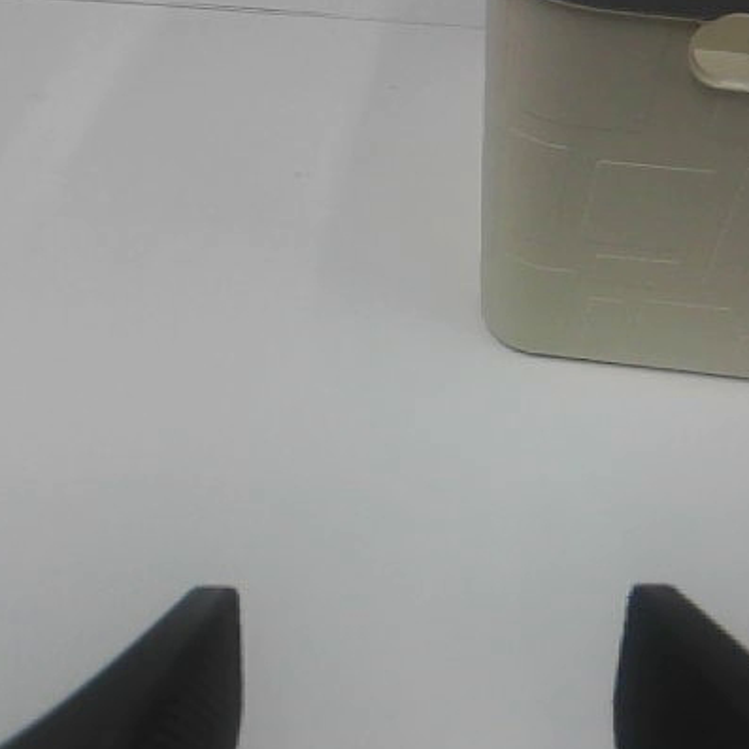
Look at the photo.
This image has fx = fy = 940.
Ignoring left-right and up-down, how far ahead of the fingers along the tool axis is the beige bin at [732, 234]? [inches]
11.3 in
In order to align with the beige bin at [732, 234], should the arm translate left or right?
right
